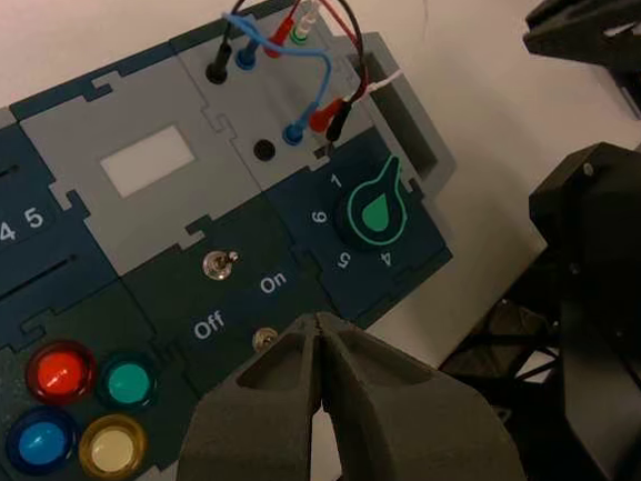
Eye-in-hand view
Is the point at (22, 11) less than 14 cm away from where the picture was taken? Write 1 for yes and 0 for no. 0
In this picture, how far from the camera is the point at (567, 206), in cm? Approximately 37.5 cm.
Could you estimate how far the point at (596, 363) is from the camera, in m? Roughly 0.373 m.
